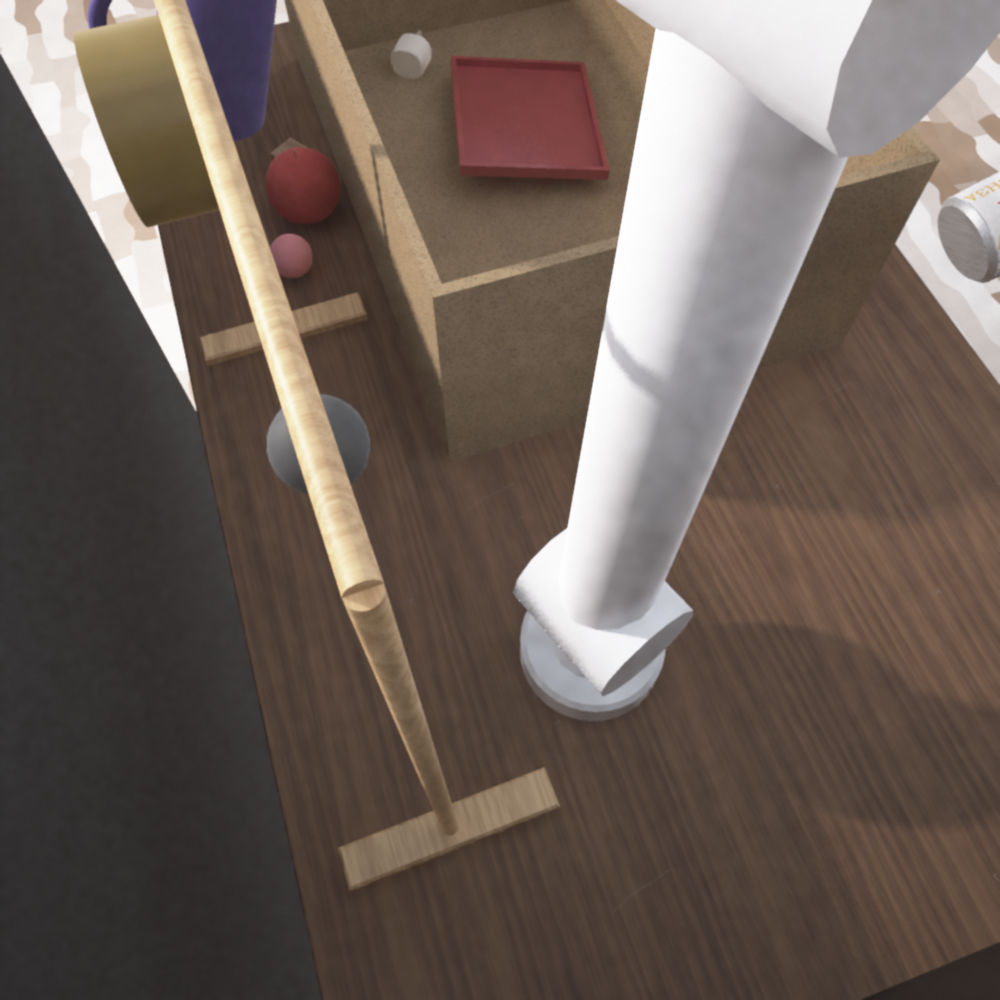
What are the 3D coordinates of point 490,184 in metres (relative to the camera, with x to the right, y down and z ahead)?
(-0.010, -0.342, 0.962)

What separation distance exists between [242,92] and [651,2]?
0.38 meters

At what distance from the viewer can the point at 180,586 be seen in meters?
1.13

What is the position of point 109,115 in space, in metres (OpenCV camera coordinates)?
(-0.178, -0.176, 0.405)

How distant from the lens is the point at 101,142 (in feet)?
6.81

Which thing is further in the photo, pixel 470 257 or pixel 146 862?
pixel 470 257

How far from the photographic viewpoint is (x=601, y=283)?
655mm

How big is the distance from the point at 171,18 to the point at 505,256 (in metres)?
0.57

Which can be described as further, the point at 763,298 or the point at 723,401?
the point at 723,401

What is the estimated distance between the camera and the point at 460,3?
42.08 inches

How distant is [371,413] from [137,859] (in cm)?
42.1

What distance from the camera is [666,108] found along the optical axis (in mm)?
257

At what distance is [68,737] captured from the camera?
2.111 ft

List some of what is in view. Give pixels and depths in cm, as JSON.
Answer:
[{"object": "charger", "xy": [411, 56], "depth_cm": 101.5}, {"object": "tray", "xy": [526, 119], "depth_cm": 98.0}]

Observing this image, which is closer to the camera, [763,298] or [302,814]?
[763,298]

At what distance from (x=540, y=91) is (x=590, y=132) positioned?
0.09 m

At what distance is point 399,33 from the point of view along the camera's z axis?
1.07 meters

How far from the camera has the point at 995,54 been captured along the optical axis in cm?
221.2
